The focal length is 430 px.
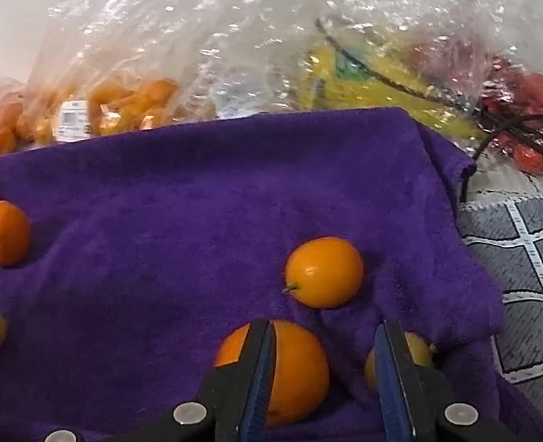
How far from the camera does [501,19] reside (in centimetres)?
22.7

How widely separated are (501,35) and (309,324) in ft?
0.747

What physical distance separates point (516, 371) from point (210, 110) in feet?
0.838

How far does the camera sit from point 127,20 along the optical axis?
327mm

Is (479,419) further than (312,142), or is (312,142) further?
(312,142)

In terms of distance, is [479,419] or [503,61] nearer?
[479,419]

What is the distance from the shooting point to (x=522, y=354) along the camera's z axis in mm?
158

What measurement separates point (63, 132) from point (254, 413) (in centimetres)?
35.1

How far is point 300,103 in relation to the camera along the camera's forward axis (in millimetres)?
289

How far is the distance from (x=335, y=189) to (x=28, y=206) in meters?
0.230

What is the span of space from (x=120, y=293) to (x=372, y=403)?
0.470 ft

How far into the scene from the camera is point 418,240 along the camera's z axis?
0.614ft

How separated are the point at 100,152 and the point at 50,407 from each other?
0.179m

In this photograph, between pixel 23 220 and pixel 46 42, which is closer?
pixel 23 220

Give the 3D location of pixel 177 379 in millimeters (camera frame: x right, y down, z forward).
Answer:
(-43, 69, 179)

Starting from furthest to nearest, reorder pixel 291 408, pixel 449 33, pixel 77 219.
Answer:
1. pixel 77 219
2. pixel 449 33
3. pixel 291 408

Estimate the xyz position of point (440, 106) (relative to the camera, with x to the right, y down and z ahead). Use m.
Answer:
(0.112, -0.078, 0.266)

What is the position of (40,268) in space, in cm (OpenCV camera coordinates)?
(-14.9, 2.9, 24.6)

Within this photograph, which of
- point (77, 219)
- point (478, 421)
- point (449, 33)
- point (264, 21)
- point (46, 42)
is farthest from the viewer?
point (46, 42)

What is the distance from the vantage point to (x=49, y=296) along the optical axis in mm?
228

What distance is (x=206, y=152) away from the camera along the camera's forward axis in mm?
280

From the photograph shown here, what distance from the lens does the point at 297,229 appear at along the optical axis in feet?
0.772

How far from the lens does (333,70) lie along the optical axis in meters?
0.286
